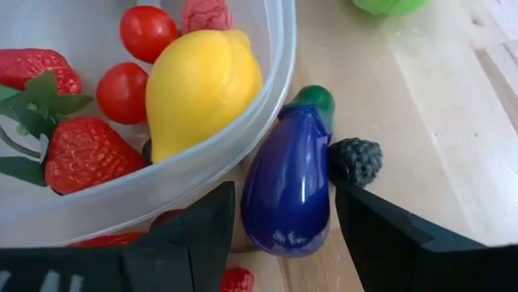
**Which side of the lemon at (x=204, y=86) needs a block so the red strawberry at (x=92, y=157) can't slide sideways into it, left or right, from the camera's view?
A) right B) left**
B

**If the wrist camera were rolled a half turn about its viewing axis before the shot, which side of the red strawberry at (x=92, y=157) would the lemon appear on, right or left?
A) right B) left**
B

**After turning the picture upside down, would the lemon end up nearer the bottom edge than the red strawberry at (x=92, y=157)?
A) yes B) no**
A

